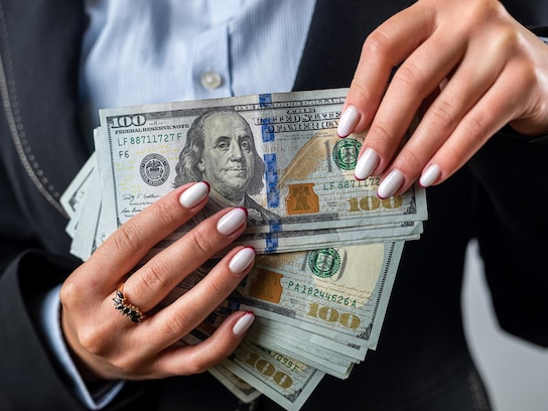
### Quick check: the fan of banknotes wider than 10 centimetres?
Yes.

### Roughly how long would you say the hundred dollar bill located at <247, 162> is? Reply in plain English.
At its longest, the hundred dollar bill located at <247, 162> measures roughly 16.0 centimetres.

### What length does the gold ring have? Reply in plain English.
Physically, the gold ring is about 1.9 centimetres in length.

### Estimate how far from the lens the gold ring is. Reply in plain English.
The estimated depth of the gold ring from the camera is 45.9 centimetres.

